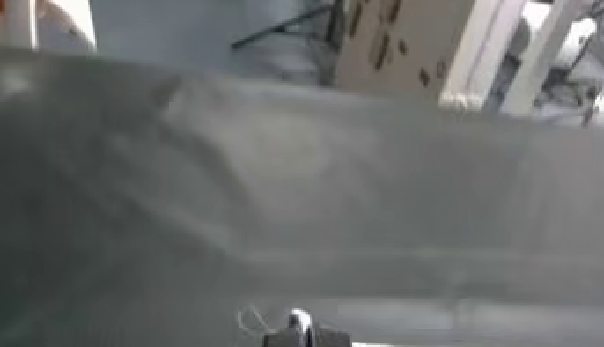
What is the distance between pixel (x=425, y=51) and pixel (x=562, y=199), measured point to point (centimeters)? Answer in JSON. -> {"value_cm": 101}
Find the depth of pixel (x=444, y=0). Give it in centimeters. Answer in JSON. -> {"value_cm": 126}
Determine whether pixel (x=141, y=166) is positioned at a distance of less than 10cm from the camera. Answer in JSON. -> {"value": false}
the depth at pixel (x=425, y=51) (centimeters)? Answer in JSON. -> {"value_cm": 134}
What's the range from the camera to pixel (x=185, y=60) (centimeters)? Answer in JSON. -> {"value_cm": 214}
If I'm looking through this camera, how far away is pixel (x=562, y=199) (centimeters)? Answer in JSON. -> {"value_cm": 37}
